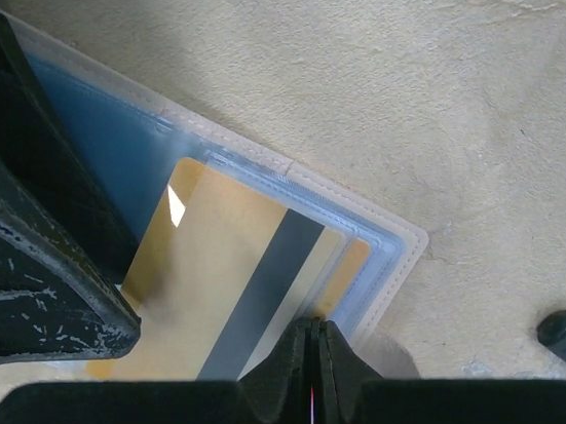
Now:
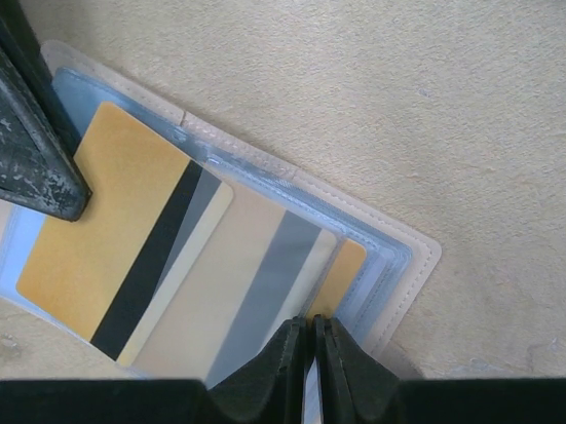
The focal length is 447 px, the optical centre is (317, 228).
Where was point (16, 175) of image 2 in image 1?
moved
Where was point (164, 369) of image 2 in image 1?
hidden
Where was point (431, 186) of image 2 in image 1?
[319, 72]
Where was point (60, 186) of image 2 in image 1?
moved
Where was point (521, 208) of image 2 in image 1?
[410, 91]
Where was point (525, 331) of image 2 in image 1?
[422, 218]
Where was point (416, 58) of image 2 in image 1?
out of view
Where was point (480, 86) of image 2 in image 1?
out of view
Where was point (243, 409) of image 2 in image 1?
on the gripper
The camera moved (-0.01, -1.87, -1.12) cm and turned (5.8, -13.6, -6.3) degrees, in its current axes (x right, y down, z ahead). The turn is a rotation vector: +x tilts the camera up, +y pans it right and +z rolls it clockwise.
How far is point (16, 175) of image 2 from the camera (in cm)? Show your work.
In image 1: it moved, so can't triangulate
Depth ≈ 13.9 cm
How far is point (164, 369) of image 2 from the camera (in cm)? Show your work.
In image 1: hidden, so can't triangulate
Depth ≈ 17.5 cm
